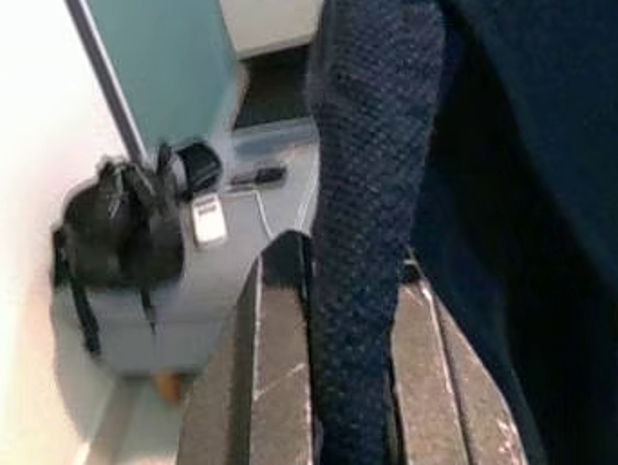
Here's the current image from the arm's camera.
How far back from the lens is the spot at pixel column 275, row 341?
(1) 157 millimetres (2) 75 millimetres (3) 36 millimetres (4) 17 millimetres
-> 2
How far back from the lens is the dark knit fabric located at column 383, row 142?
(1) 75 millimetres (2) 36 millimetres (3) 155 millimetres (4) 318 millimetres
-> 1
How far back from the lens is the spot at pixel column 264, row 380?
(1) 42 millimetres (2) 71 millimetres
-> 2
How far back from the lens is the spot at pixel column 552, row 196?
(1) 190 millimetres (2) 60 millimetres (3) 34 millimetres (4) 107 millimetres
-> 4
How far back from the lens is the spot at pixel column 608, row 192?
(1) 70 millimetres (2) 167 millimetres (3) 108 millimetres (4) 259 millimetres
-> 3
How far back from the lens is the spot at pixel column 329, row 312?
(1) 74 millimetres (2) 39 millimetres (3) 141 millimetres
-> 1
